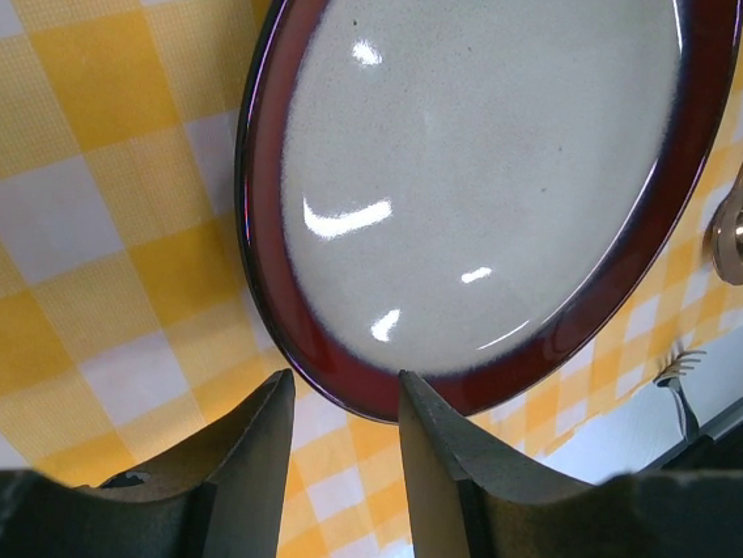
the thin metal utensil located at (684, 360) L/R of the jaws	right
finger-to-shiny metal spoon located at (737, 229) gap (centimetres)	26.9
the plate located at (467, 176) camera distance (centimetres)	17.4
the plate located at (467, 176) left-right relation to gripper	right
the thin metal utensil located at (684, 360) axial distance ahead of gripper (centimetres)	11.3
